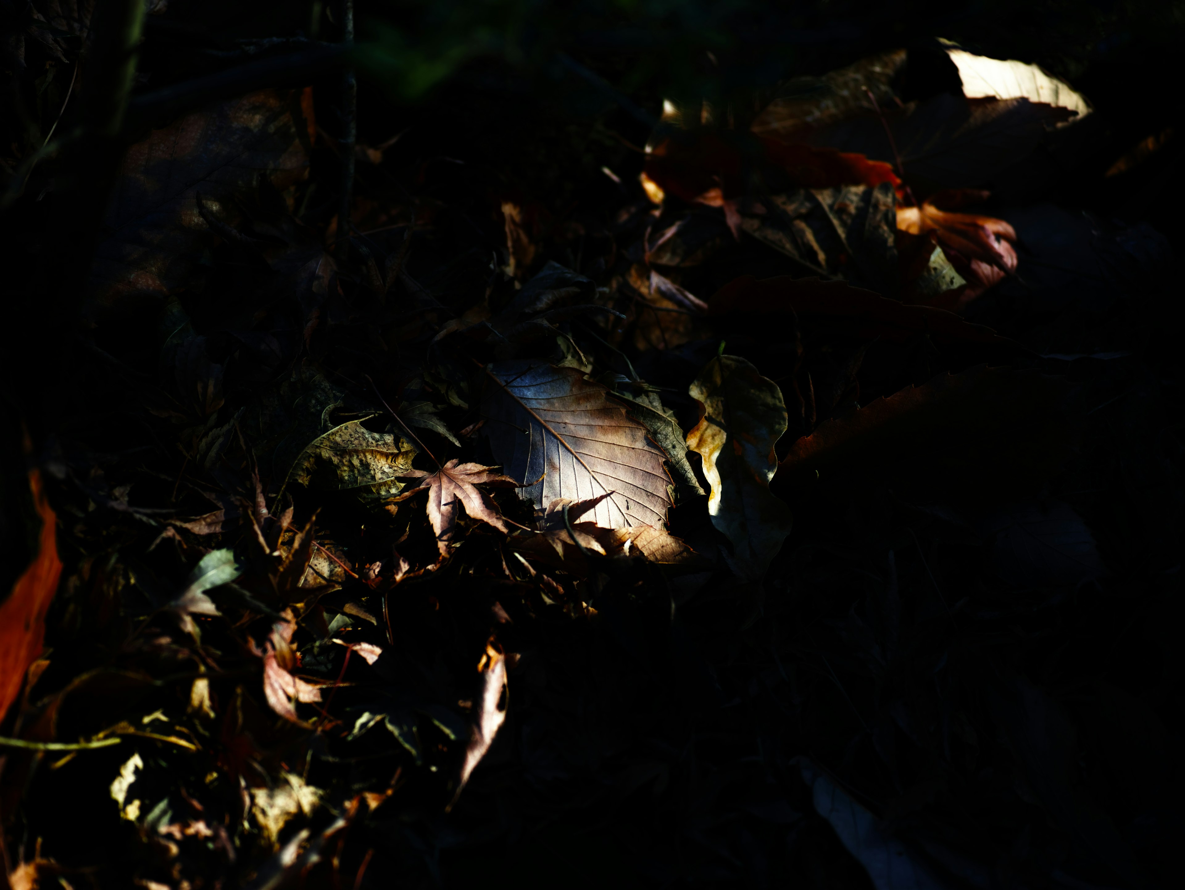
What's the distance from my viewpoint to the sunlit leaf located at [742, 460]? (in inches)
about 9.6 in

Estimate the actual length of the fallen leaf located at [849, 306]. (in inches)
about 3.3 in

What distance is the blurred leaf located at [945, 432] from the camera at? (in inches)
about 9.5 in

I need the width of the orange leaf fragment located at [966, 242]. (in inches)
about 1.0 in

